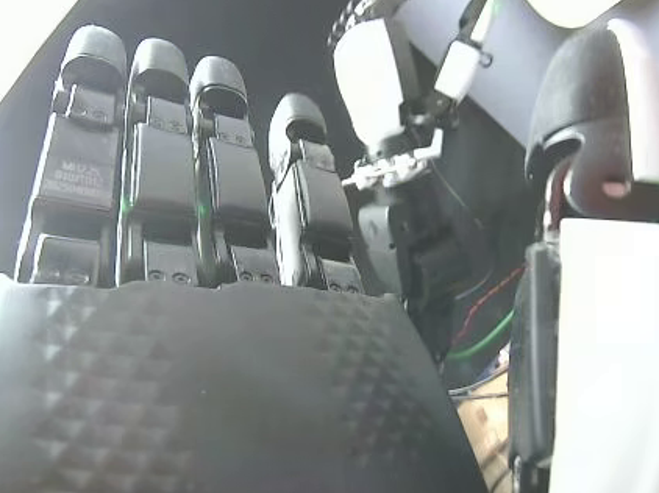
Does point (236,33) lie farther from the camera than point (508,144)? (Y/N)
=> N
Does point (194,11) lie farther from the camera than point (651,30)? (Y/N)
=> Y
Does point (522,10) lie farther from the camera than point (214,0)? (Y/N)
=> N
